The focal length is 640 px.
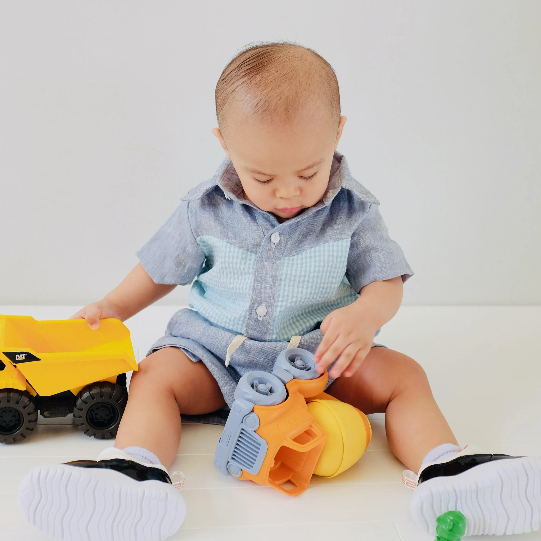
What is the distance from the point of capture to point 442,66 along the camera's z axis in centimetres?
173

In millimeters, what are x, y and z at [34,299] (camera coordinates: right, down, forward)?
(-660, 80, 1775)

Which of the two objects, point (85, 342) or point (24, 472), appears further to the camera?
point (85, 342)

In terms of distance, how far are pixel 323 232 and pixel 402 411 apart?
1.01 ft

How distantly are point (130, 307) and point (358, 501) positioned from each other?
1.67ft

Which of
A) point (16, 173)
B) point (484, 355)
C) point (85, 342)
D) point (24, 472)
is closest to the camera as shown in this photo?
point (24, 472)

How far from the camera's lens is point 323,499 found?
826 millimetres

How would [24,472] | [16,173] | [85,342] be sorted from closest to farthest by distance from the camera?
[24,472]
[85,342]
[16,173]

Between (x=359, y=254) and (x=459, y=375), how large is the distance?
40cm

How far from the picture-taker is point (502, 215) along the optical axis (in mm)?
1877

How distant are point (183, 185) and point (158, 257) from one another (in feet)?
2.20

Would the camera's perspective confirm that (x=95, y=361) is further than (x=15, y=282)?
No

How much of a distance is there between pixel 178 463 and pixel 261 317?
0.85 feet

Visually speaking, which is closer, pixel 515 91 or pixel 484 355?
pixel 484 355

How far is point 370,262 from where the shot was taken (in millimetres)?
1053

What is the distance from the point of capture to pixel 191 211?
1078 millimetres

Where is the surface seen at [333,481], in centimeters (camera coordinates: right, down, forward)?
(9, 29, 87)

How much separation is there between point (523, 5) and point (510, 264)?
0.73 m

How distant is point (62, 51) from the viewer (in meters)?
1.58

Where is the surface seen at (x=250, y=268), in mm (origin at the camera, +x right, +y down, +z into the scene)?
(-33, -2, 1028)

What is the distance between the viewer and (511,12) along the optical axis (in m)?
1.71

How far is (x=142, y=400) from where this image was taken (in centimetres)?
91

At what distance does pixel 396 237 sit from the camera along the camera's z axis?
6.18 ft
